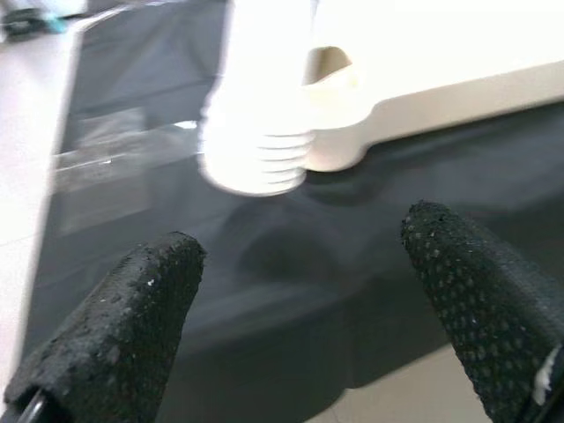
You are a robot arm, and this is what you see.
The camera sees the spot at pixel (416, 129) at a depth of 23.3 cm.
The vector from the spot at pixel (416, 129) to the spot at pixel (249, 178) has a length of 12.6 cm.
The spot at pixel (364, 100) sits 20.9 cm from the camera.
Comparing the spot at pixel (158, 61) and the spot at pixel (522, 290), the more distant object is the spot at pixel (158, 61).
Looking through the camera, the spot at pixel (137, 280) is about 6.9 cm away.
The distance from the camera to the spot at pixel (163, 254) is 8.0 cm.
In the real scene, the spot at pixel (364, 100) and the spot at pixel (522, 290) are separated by 16.6 cm, point to point.
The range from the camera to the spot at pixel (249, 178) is 16.9 cm.
